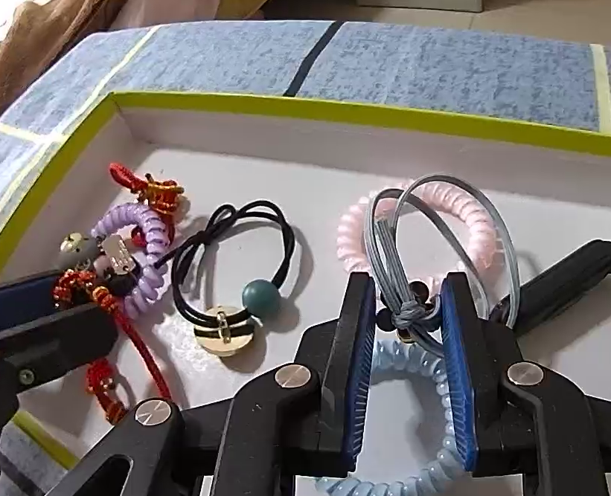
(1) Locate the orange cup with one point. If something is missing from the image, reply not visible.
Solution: not visible
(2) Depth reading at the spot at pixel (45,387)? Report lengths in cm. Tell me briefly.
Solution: In this image, the depth of the spot at pixel (45,387) is roughly 16.3 centimetres.
